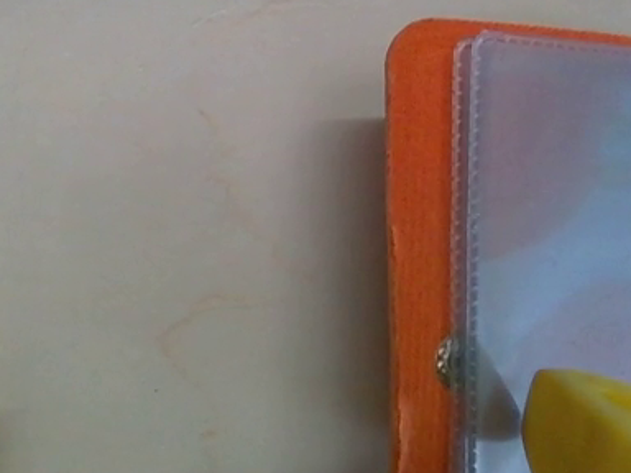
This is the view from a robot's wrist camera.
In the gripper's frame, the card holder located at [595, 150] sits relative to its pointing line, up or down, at thirty-one millimetres up.
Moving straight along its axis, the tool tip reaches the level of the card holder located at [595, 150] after twenty-three millimetres.
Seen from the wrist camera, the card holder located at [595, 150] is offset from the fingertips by fifty-three millimetres to the right.
